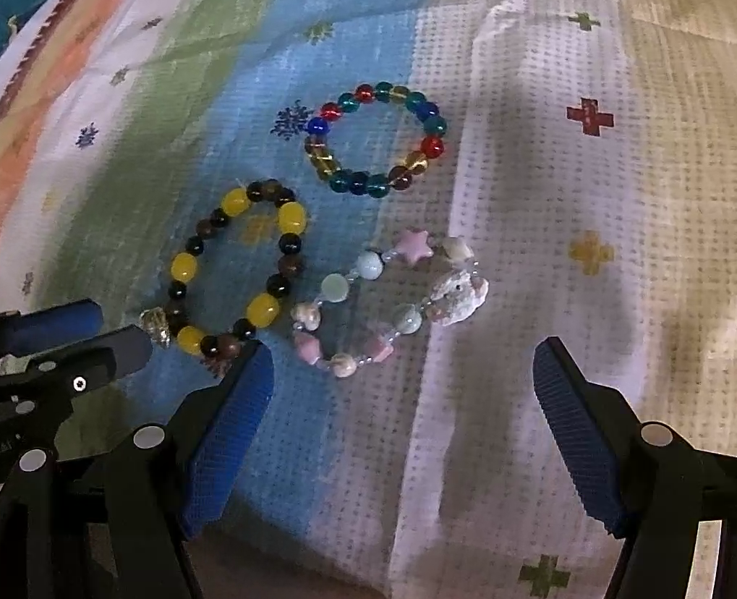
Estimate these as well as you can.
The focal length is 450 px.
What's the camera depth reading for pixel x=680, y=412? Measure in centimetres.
12.0 centimeters
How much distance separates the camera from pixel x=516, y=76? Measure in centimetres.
16.7 centimeters
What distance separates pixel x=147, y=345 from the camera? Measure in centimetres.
16.4 centimeters
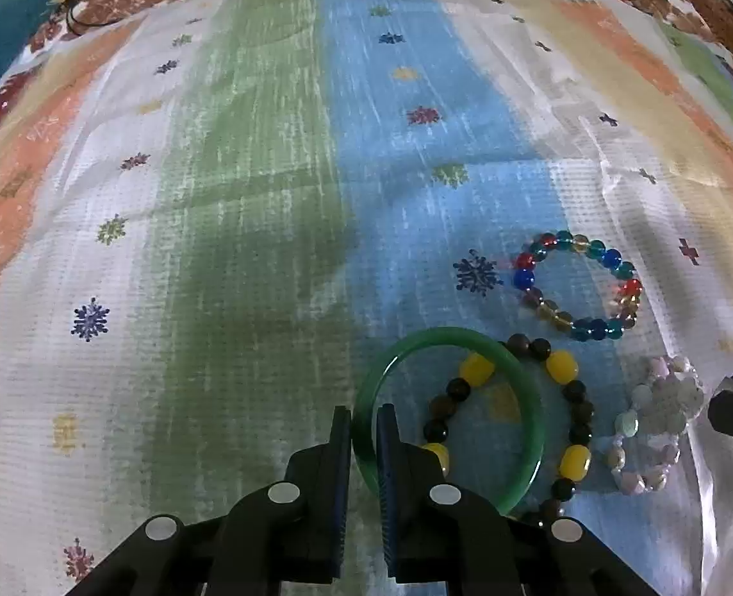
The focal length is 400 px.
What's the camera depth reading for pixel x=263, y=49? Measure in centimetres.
27.2 centimeters
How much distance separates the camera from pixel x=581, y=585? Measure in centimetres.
4.4 centimeters
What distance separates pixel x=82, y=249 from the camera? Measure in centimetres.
18.1 centimeters
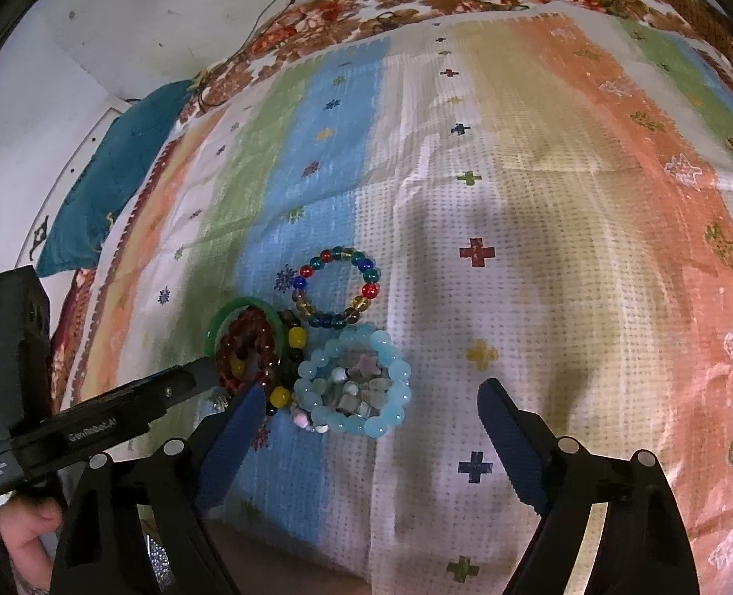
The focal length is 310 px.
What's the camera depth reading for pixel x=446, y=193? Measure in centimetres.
18.9 centimeters
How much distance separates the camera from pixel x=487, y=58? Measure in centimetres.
24.5 centimeters
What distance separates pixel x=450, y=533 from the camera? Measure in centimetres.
11.2 centimeters
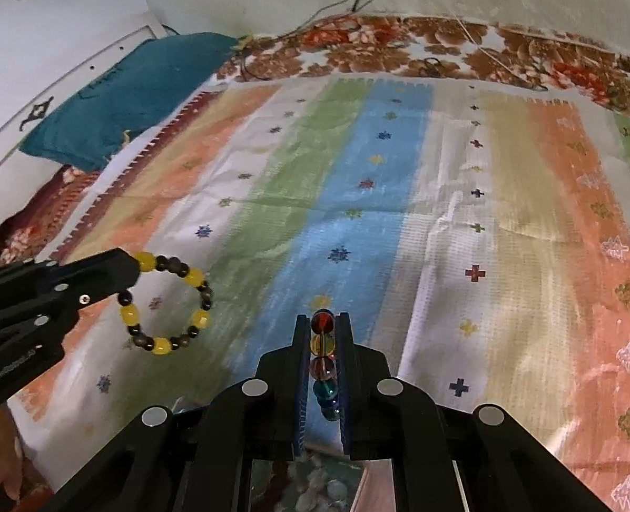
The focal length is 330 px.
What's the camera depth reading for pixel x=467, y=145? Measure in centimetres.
41.1 centimeters
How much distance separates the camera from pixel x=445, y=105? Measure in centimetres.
49.0 centimeters
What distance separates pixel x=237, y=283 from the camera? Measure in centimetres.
34.7 centimeters
